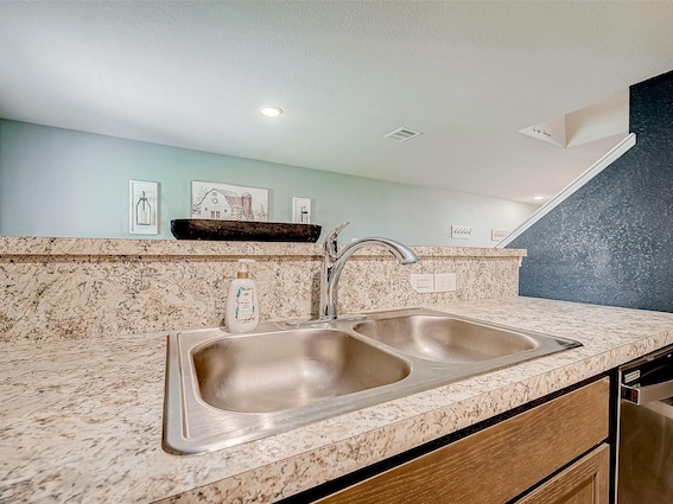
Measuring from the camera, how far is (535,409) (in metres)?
0.51

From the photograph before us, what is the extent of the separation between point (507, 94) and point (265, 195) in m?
2.70

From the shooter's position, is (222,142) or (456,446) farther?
(222,142)

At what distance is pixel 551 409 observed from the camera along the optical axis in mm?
525

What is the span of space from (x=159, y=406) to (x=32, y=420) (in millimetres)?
125

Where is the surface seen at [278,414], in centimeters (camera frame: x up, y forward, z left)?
(-19, 37, 7)

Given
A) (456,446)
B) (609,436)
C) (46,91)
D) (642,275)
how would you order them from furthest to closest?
(46,91) → (642,275) → (609,436) → (456,446)

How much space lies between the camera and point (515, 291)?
1381 mm

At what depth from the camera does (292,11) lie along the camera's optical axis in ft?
5.13

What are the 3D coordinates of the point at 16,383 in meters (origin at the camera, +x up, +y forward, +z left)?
(-0.19, 0.48, 0.46)

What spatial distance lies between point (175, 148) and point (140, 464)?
12.2ft

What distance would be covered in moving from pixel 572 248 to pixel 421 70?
1556 millimetres

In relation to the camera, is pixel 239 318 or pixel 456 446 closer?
pixel 456 446

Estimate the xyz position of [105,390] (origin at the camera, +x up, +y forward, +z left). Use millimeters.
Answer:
(-193, 451, 321)

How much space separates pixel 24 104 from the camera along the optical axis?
8.26 ft

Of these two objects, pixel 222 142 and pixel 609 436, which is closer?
pixel 609 436

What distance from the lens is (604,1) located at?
1395mm

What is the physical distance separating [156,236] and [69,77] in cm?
158

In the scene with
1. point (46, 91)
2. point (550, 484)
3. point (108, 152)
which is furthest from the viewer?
point (108, 152)

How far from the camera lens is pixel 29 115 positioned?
8.89 ft

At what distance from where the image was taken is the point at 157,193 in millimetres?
3351

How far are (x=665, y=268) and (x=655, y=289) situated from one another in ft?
0.44

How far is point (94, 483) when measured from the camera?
0.26 meters
